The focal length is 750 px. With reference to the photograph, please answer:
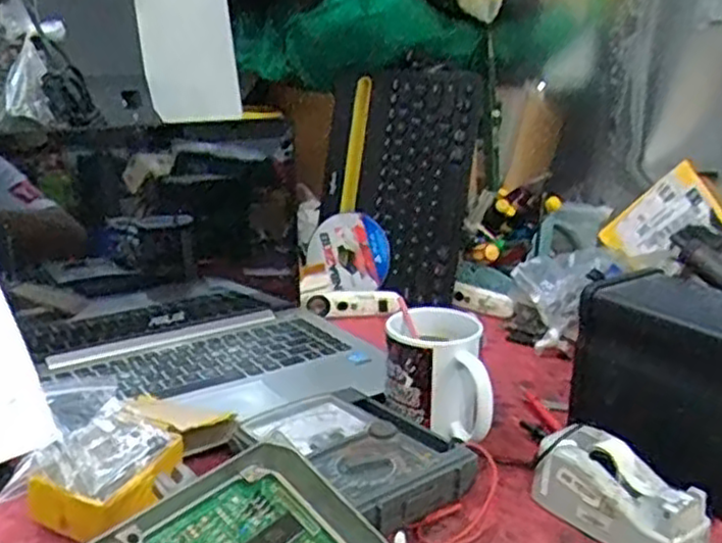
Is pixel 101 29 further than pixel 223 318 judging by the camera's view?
No

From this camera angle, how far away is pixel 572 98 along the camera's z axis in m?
1.11

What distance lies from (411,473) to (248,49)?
2.243 feet

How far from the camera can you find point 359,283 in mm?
952

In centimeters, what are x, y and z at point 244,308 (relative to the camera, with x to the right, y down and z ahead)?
(-13.9, 4.4, 89.5)

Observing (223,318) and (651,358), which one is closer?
(651,358)

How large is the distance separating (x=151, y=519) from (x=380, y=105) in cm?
66.6

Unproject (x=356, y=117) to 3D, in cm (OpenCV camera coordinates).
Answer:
(-0.6, -19.7, 96.6)

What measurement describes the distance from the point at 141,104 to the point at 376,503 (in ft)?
1.70

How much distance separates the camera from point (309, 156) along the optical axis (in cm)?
101.4

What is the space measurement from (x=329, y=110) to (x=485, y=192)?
22.8 cm

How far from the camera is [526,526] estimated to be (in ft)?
1.75

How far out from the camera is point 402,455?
54.7cm

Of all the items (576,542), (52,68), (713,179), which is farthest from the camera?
(713,179)

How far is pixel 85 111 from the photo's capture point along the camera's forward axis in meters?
0.74

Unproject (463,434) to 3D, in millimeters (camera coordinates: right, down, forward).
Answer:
(84, 134, 618)

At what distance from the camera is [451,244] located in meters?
0.92

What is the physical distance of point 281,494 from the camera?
0.43 meters

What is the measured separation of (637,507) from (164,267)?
2.412ft

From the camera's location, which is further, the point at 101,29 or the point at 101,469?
the point at 101,29

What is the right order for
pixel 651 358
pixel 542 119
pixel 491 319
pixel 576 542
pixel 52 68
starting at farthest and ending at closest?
1. pixel 542 119
2. pixel 491 319
3. pixel 52 68
4. pixel 651 358
5. pixel 576 542

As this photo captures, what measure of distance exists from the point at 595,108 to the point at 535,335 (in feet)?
1.31

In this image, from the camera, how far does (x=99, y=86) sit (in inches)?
30.19
